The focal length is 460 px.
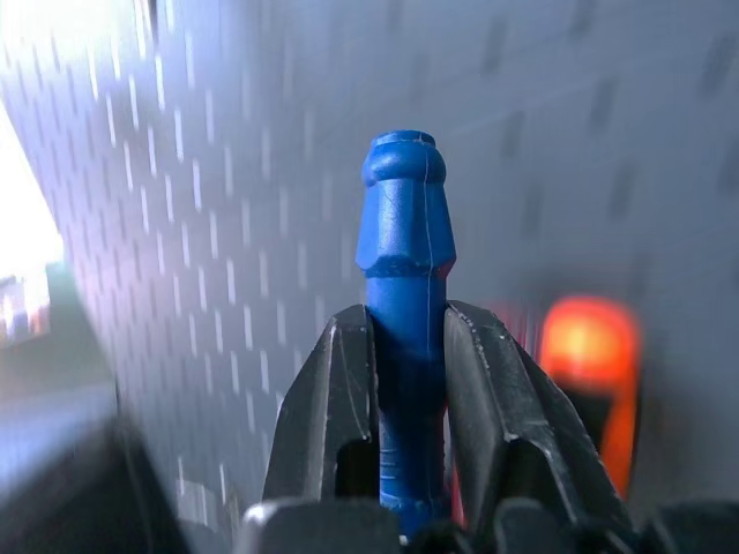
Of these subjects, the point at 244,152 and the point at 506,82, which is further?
the point at 244,152

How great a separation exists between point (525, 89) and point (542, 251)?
55 millimetres

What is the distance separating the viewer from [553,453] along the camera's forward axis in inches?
2.40

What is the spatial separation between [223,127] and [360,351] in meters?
0.168

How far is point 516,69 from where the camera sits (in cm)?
14.7

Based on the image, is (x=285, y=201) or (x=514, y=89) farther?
(x=285, y=201)

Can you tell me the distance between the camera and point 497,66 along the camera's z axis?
0.150 meters

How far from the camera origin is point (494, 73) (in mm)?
151

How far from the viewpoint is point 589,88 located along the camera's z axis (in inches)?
5.46

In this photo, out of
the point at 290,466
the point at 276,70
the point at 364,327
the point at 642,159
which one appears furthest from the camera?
the point at 276,70

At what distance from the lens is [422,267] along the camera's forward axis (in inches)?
3.63

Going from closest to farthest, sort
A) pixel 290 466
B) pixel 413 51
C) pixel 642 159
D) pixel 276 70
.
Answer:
pixel 290 466 → pixel 642 159 → pixel 413 51 → pixel 276 70

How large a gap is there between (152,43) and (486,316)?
0.207m

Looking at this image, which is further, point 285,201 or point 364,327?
point 285,201

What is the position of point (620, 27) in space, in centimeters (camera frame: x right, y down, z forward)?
(7.3, -7.3, 12.9)

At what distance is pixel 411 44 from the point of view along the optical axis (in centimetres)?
16.2

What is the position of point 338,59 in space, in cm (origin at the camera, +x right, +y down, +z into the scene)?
(-1.2, -8.7, 17.8)

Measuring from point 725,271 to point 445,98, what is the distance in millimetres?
106

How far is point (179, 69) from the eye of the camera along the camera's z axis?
207 mm

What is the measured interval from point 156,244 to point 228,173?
65 millimetres

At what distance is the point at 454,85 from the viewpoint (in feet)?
0.523

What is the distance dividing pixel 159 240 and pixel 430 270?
19.6 centimetres

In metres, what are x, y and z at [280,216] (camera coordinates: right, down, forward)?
(-0.041, -0.029, 0.211)
